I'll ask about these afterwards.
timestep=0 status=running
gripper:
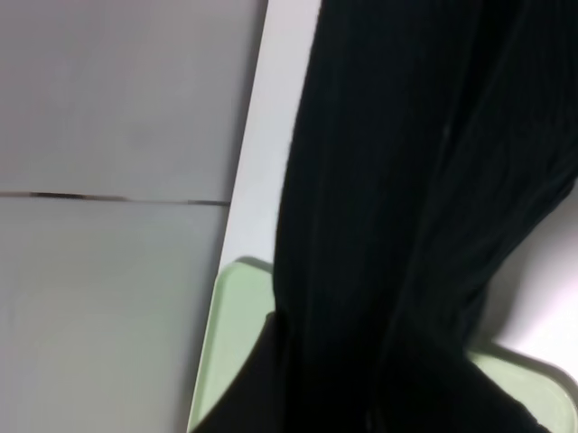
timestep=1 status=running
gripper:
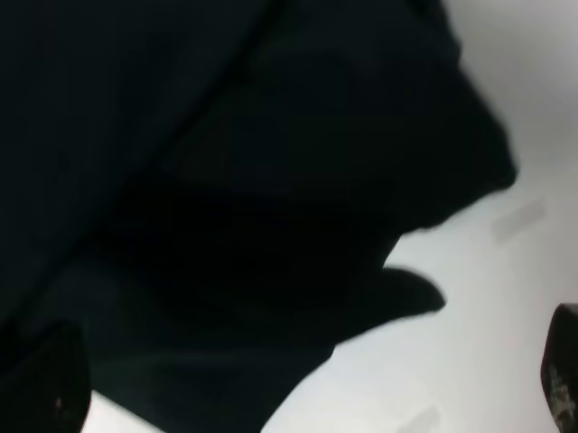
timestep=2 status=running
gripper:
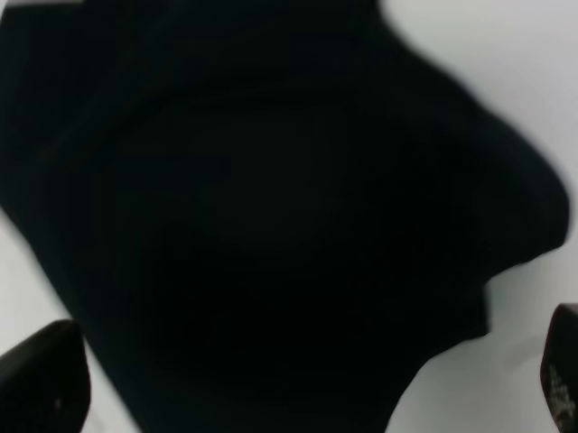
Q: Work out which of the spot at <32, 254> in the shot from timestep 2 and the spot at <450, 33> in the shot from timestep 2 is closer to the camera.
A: the spot at <32, 254> in the shot from timestep 2
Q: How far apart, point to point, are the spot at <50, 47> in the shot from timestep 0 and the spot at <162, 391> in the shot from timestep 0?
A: 423 mm
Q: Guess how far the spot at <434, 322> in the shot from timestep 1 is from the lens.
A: 277 mm
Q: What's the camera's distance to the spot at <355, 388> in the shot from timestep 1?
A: 278 mm
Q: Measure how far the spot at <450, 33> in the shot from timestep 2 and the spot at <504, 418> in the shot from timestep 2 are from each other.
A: 214 mm
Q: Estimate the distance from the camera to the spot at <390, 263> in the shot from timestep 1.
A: 268 mm
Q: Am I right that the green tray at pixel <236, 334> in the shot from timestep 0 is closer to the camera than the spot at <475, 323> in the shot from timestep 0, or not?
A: no
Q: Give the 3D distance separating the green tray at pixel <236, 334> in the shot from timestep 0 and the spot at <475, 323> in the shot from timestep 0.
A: 279 mm
